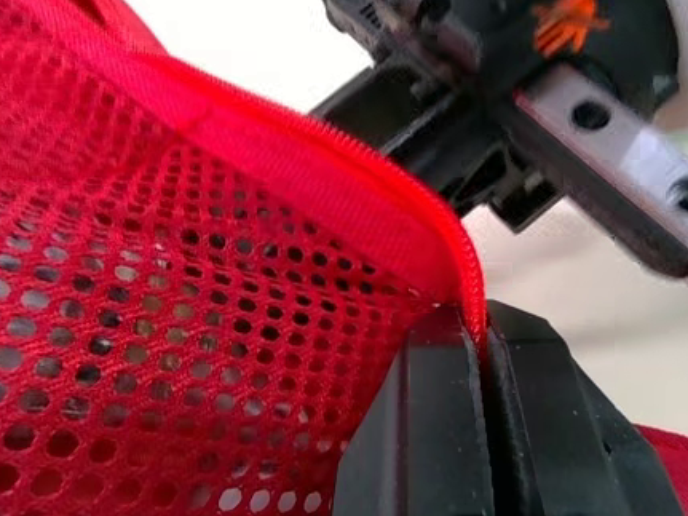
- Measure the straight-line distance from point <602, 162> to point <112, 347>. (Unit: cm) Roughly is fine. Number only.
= 7
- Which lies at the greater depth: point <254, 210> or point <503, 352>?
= point <254, 210>
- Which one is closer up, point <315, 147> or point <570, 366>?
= point <570, 366>
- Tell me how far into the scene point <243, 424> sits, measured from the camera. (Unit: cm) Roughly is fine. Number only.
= 9
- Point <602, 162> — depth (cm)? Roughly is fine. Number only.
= 9
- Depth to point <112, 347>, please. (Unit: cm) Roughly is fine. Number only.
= 9
